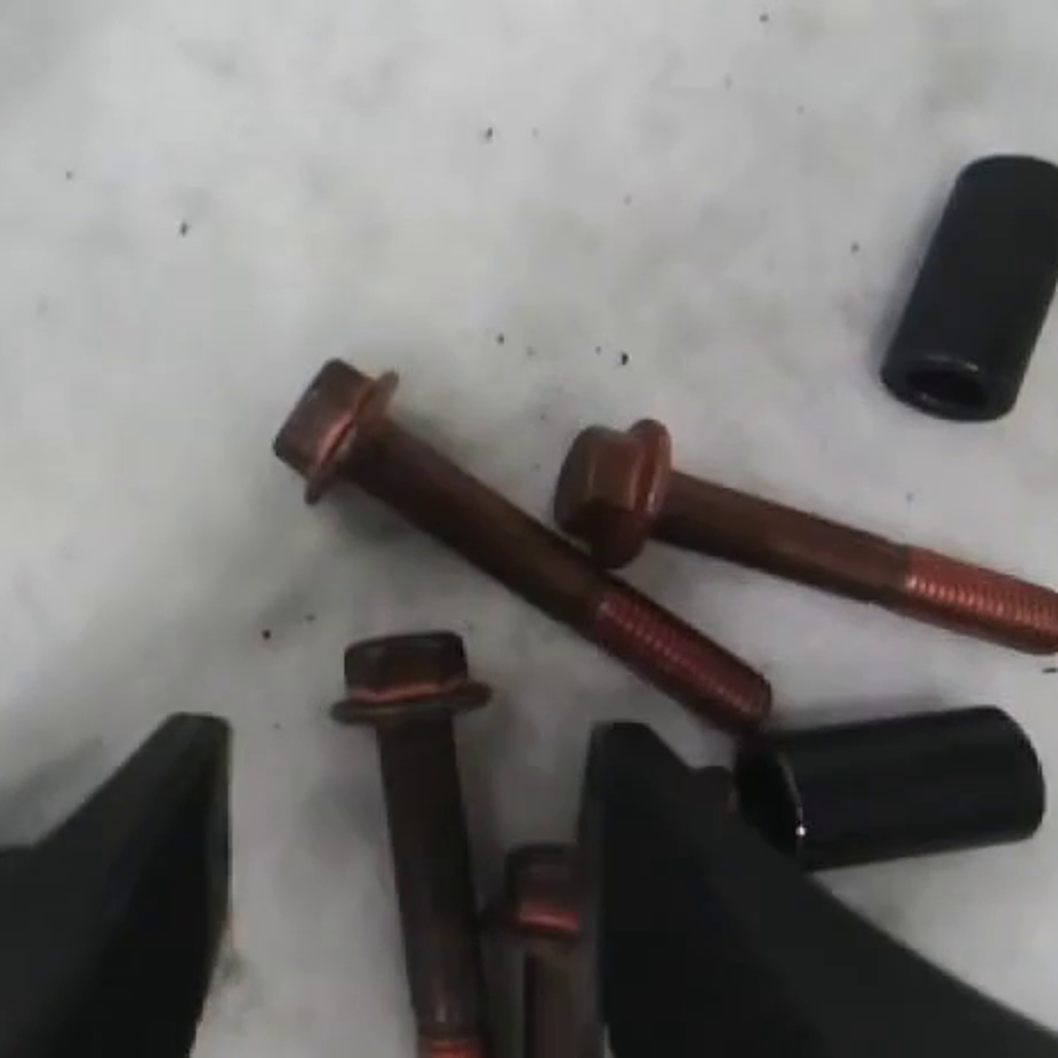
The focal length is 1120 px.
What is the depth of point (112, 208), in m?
0.156
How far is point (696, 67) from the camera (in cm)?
17.0
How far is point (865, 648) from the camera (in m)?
0.160
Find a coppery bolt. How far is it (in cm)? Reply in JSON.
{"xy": [411, 685], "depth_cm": 13.6}
